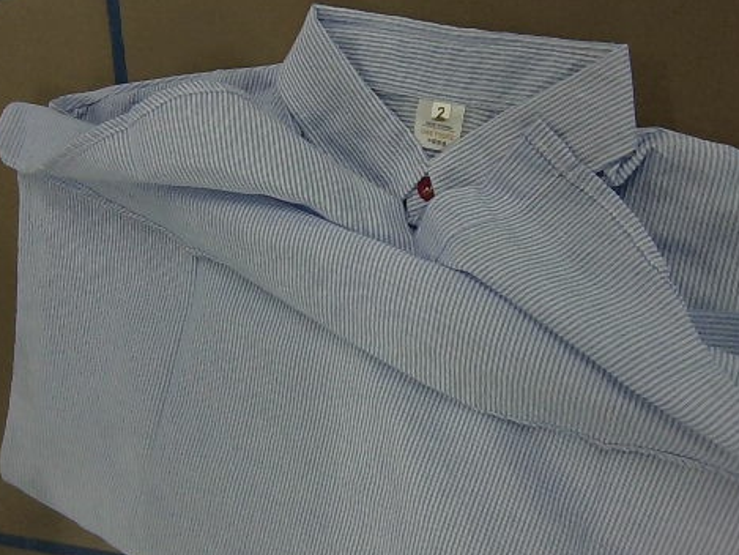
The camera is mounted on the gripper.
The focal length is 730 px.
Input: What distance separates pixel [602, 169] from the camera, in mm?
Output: 321 millimetres.
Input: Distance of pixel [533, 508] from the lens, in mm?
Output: 355 millimetres.
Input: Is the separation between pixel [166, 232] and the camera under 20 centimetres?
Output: No.
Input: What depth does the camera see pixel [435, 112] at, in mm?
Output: 359 millimetres.
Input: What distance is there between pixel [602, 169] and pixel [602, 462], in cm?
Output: 14 centimetres.
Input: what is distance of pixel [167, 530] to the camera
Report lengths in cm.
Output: 46 centimetres.
